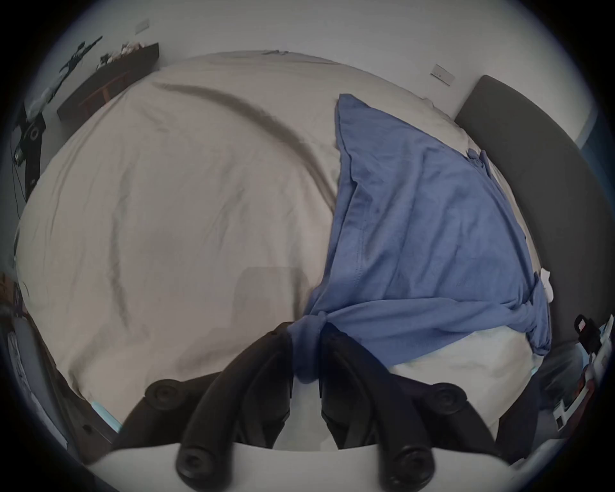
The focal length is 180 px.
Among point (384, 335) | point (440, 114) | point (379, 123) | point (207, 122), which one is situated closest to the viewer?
point (384, 335)

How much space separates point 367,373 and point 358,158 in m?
0.22

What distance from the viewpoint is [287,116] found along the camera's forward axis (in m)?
0.22

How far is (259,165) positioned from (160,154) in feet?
0.42

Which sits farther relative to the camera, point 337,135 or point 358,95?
point 358,95

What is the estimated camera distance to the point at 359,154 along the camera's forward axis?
207mm

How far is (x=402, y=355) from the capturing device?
165mm

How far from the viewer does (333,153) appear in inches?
7.61

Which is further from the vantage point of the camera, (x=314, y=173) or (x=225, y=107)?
(x=225, y=107)

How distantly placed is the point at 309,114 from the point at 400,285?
0.875 ft

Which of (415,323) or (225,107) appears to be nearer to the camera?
(415,323)

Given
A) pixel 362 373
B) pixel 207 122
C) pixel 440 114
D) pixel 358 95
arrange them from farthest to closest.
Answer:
pixel 440 114 → pixel 358 95 → pixel 207 122 → pixel 362 373

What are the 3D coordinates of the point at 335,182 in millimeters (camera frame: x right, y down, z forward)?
(28, -65, 176)

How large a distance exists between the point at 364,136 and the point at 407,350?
296 millimetres

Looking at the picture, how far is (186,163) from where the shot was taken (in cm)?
15.4

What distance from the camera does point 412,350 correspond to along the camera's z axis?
166mm

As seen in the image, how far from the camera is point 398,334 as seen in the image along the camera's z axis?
6.39 inches

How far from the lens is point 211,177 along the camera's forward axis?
15.5 cm

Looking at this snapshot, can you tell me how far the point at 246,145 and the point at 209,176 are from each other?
57 millimetres

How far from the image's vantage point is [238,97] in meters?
0.23

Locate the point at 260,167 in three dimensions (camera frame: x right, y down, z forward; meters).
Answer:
(-0.047, -0.080, 0.168)

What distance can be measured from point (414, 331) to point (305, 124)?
29.0cm

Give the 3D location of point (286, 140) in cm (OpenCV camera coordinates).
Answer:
(-2.5, -12.5, 19.0)
